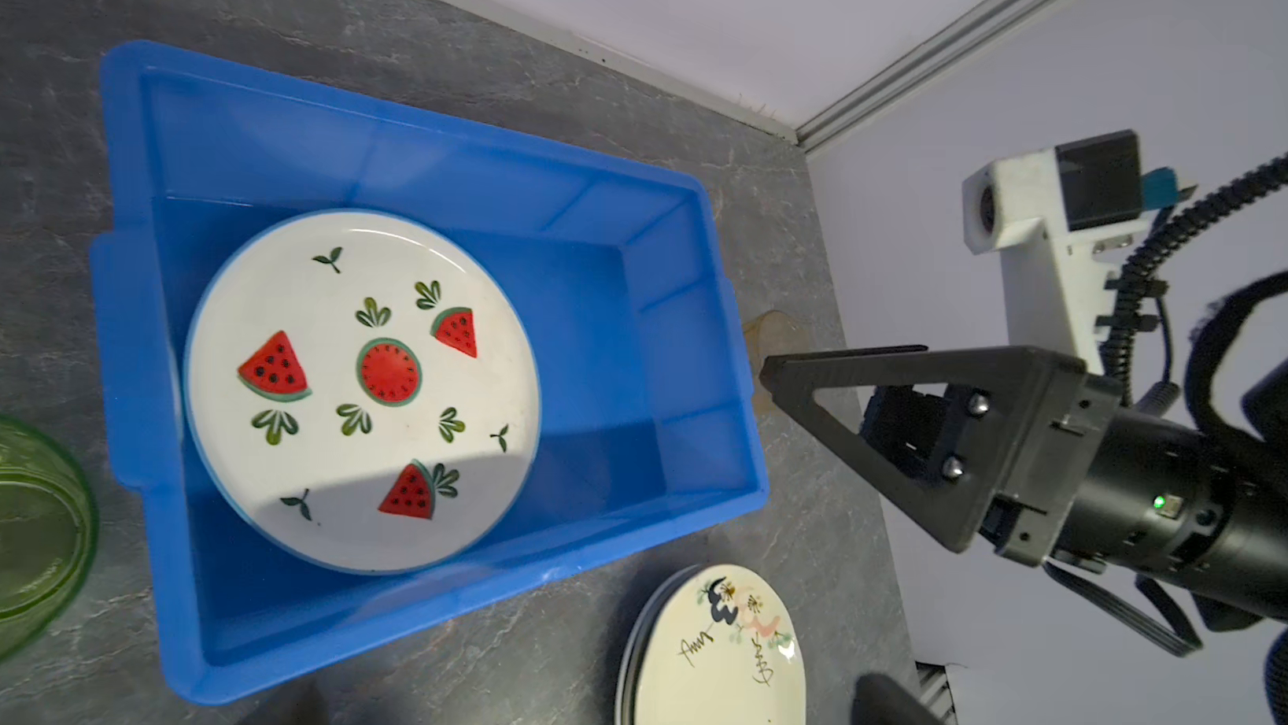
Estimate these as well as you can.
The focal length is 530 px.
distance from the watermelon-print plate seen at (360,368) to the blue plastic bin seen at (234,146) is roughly 121 mm
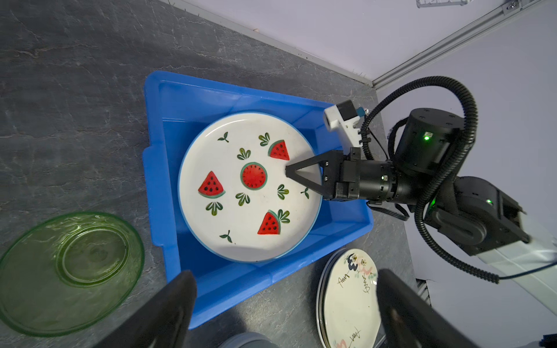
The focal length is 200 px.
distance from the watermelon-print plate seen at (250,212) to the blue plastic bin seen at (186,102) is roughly 164 mm
